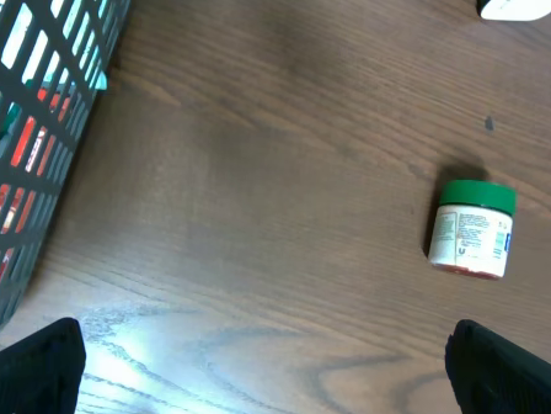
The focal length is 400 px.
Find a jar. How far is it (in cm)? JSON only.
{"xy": [474, 222], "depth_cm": 36.0}
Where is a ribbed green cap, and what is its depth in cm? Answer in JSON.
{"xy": [482, 194], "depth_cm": 36.3}
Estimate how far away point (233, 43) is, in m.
0.395
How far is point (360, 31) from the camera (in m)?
0.420
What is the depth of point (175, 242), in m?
0.371
